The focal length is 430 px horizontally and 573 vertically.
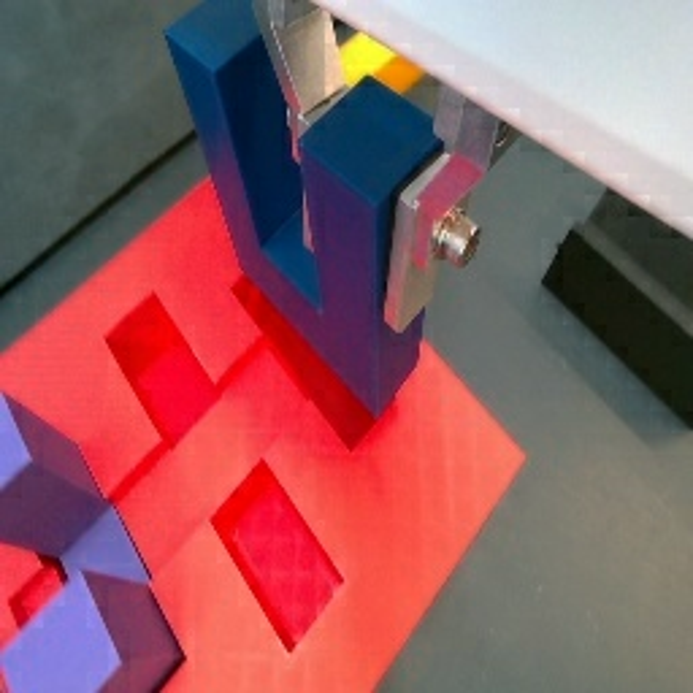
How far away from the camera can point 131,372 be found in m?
0.268

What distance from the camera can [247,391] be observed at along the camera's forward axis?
0.239 m

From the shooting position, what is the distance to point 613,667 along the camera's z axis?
22.9 centimetres

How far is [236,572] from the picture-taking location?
0.198 m

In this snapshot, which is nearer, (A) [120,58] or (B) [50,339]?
(B) [50,339]

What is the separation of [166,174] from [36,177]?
9.1 centimetres

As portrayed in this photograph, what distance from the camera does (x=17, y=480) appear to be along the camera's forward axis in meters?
0.162

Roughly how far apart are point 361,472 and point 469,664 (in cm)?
10.4

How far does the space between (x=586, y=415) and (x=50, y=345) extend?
1.087 ft

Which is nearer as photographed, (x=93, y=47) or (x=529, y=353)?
(x=529, y=353)

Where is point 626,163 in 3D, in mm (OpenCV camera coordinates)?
(42, -20, 61)

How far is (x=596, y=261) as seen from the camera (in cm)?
26.8

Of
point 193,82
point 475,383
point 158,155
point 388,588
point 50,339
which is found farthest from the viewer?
point 158,155

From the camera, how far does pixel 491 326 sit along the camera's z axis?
301 millimetres

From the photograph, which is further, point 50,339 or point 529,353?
point 529,353

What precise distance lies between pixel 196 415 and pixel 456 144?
0.208 meters

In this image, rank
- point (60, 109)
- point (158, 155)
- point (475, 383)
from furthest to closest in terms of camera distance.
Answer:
1. point (158, 155)
2. point (60, 109)
3. point (475, 383)

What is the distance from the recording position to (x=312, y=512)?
20.7 centimetres

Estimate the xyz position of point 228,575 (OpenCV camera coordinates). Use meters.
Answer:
(-0.051, 0.079, 0.198)

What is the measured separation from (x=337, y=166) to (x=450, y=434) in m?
0.139

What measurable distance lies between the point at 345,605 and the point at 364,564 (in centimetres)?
1.6

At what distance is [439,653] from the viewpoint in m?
0.232

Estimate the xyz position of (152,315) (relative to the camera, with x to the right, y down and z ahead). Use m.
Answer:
(-0.113, -0.016, 0.258)
